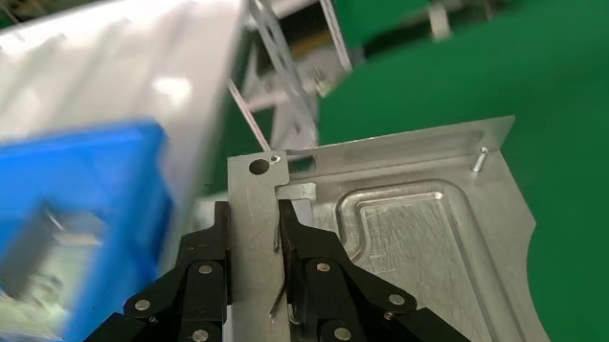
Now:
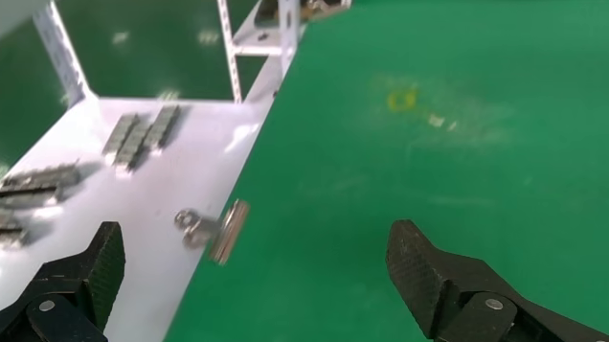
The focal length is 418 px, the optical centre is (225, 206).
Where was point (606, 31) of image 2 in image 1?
out of view
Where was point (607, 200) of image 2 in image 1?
out of view
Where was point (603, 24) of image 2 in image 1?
out of view
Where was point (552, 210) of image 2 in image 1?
out of view
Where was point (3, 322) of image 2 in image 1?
on the gripper
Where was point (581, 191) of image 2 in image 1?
out of view
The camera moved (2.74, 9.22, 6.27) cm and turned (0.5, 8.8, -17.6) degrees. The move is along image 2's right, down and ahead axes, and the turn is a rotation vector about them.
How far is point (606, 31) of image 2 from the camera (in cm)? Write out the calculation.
In image 1: out of view, so can't triangulate
Estimated depth ≈ 53.3 cm
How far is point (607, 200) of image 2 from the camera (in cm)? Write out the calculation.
In image 1: out of view, so can't triangulate
Estimated depth ≈ 35.9 cm
